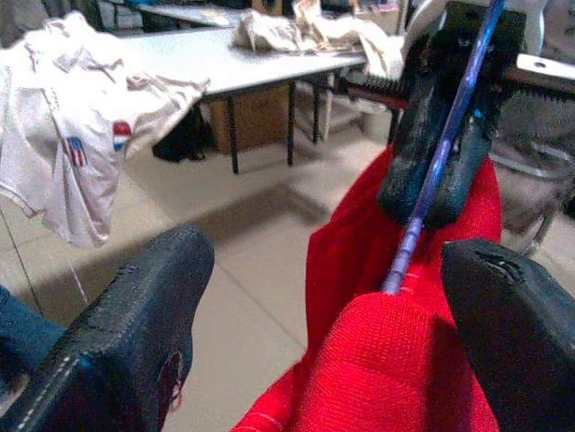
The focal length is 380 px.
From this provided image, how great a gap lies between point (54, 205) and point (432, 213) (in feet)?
2.274

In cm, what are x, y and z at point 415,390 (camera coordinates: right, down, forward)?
(2.9, 3.9, 8.5)

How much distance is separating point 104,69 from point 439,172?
2.501 feet

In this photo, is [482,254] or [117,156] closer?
[482,254]

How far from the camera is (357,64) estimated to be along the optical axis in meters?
1.088

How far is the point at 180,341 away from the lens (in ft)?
0.268

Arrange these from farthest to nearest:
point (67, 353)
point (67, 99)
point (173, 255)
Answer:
1. point (67, 99)
2. point (173, 255)
3. point (67, 353)

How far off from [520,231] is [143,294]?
115.3 centimetres

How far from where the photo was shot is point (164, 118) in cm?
73.8

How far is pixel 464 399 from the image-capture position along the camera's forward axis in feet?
0.292

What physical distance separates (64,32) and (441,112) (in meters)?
0.798

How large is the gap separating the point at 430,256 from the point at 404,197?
22 mm

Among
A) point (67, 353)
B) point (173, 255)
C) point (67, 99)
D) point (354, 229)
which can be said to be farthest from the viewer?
point (67, 99)

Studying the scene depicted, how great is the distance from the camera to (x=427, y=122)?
14.6 centimetres

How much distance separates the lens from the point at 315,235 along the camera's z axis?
0.188 metres

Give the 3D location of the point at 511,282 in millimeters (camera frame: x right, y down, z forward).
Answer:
(43, 13, 71)

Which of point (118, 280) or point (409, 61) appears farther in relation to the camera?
point (409, 61)

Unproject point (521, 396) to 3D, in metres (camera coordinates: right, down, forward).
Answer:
(0.043, 0.033, 0.069)

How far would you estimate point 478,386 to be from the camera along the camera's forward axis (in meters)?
0.093

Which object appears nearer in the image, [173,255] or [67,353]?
[67,353]

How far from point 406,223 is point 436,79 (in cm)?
7.1

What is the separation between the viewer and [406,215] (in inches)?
5.12

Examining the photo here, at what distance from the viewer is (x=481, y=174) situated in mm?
157
